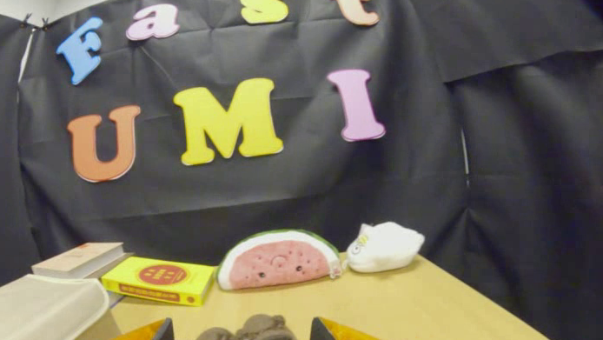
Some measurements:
### Camera-to-yellow box at (x=159, y=280) range?
Options: 0.252 m | 0.541 m
0.541 m

### how far is the yellow box at (x=159, y=280) from the white plush at (x=383, y=246) in real life
Options: 0.212 m | 0.535 m | 0.337 m
0.535 m

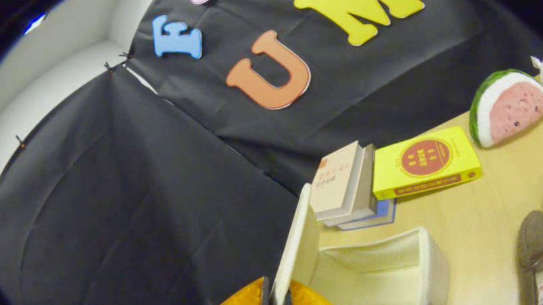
### Camera-to-cream rectangular fabric-sided storage box at (x=427, y=273) range?
Options: 0.077 m | 0.288 m | 0.149 m | 0.560 m
0.149 m

### how far is the cream rectangular fabric-sided storage box at (x=427, y=273) from point (x=392, y=142) in real life
Options: 1.471 m | 0.688 m | 6.732 m | 3.147 m
0.688 m

